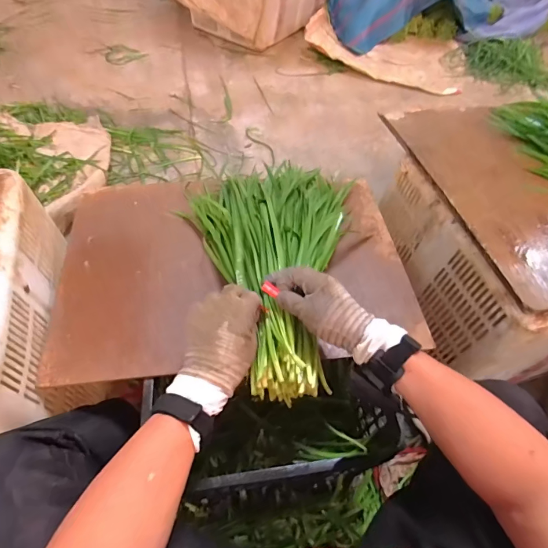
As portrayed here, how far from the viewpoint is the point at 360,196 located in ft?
2.44

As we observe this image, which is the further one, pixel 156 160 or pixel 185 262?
pixel 156 160

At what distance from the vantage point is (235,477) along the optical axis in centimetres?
44.9

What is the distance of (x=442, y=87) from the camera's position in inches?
63.35

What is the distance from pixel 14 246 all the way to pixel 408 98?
1458 mm

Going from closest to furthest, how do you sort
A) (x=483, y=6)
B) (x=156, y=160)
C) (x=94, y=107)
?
(x=156, y=160) → (x=94, y=107) → (x=483, y=6)

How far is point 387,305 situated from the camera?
0.60 m

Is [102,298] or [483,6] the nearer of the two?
[102,298]

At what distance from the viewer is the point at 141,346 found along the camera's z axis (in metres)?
0.53

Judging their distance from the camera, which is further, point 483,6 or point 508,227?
point 483,6

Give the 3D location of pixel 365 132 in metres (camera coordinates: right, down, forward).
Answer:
(0.327, -0.505, 1.362)

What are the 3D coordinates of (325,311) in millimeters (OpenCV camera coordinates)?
(58, 43, 431)

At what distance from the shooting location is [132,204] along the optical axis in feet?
2.20

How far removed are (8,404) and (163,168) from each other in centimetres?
87.4

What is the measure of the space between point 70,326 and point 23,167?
0.79 metres

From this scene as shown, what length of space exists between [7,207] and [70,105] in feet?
3.30

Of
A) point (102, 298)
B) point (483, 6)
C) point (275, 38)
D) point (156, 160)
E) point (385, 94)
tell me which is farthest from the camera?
point (483, 6)

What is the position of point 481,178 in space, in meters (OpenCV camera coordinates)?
(0.361, -0.166, 0.666)

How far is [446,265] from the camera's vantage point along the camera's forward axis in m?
0.65

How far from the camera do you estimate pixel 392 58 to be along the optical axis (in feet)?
5.70

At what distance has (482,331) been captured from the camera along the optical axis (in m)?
0.60

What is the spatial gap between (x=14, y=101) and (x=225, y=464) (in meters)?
1.42

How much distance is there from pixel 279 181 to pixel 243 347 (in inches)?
15.31
